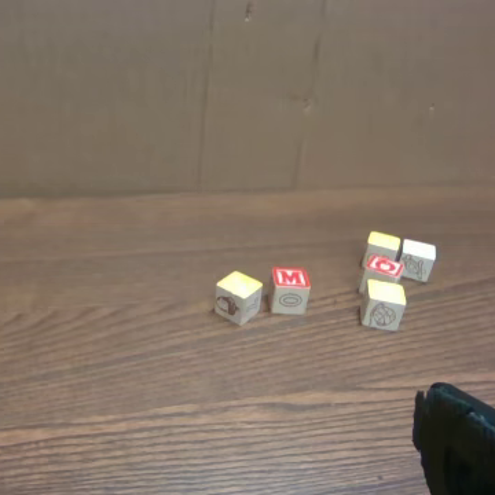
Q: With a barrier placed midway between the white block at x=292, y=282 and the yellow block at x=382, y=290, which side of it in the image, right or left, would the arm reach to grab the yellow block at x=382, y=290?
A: right
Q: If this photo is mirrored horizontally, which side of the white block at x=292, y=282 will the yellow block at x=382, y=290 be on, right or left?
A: left
